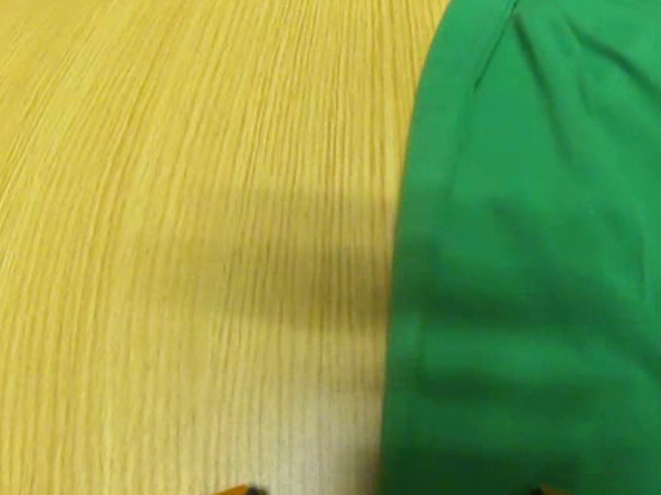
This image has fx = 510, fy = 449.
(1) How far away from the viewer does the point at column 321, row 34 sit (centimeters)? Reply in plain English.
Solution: The point at column 321, row 34 has a depth from the camera of 17.8 centimeters.
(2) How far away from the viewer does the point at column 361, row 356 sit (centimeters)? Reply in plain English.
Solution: The point at column 361, row 356 has a depth from the camera of 12.5 centimeters.
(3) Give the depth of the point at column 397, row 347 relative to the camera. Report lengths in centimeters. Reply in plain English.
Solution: The distance between the lens and the point at column 397, row 347 is 12.4 centimeters.
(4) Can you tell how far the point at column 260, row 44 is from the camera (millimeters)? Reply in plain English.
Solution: Relative to the camera, the point at column 260, row 44 sits at a depth of 178 millimeters.
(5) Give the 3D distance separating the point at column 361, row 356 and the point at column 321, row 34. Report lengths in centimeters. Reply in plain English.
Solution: The straight-line distance between the point at column 361, row 356 and the point at column 321, row 34 is 13.8 centimeters.
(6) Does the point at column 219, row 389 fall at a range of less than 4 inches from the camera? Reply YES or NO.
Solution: NO
